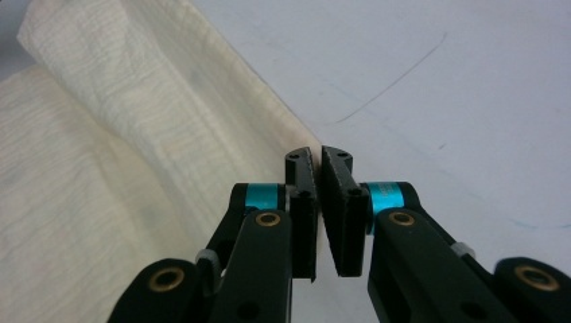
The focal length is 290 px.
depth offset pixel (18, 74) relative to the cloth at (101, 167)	7 cm
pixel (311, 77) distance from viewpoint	22 cm
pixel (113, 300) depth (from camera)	16 cm
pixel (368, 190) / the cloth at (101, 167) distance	20 cm
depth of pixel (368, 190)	8 cm
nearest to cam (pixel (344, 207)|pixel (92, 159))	pixel (344, 207)
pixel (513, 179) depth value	16 cm
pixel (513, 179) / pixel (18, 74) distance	41 cm
